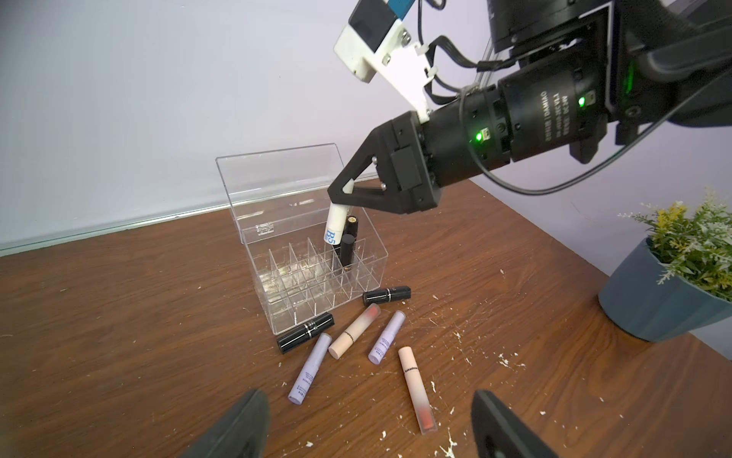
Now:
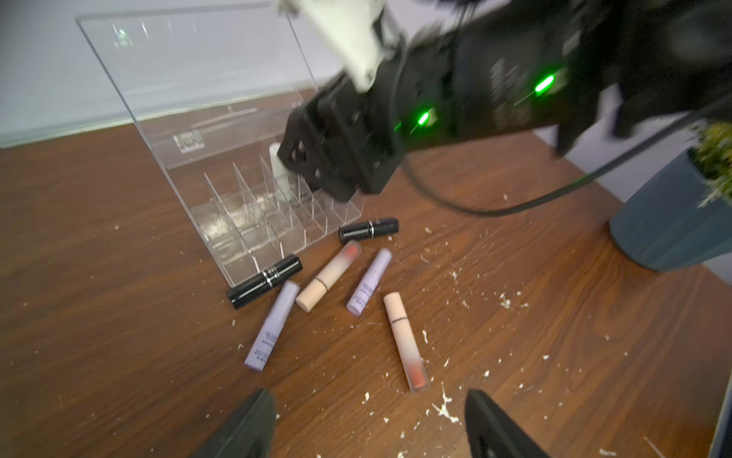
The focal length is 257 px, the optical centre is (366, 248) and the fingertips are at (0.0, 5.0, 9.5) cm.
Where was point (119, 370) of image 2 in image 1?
[194, 395]
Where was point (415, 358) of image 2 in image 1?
[424, 403]
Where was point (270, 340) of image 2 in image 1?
[308, 379]
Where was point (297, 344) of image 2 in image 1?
[328, 386]
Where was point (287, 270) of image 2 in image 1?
[323, 324]
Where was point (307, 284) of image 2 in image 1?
[337, 337]
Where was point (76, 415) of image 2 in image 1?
[163, 429]
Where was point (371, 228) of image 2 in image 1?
[388, 294]
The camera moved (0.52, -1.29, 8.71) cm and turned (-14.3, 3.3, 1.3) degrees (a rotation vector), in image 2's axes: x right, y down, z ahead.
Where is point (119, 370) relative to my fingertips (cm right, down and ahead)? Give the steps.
In image 1: (194, 395)
Lens distortion: small
With the camera's turn undone = (194, 395) rotated by (14.3, -3.3, -1.3) degrees = (194, 327)
Shift in x = 194 - 119 = 75 px
Pixels from centre = 194 - 366 = -172 px
Depth = (focal length * move right - pixels from centre * move ahead) / shift = (257 * 0.52 - (-172) * 8.71) / 75 = (133.64 - (-1498.12)) / 75 = 1631.76 / 75 = 21.8 cm
Right of the camera: about -21.1 cm
Down from the camera: about 9.5 cm
Offset = (right, down, depth) - fingertips = (-21.1, 9.5, 21.8) - (0.0, 5.0, 9.5) = (-21.1, 4.5, 12.3) cm
Between the fingers? no
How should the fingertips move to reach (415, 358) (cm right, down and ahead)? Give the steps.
In image 1: (424, 403)
Lens distortion: small, but non-square pixels can throw off triangulation
Depth by eye: about 25.1 cm
Right of the camera: about 4.7 cm
Down from the camera: about 10.0 cm
Offset = (right, down, depth) - fingertips = (4.7, 10.0, 25.1) - (0.0, 5.0, 9.5) = (4.7, 5.0, 15.6) cm
Between the fingers? no
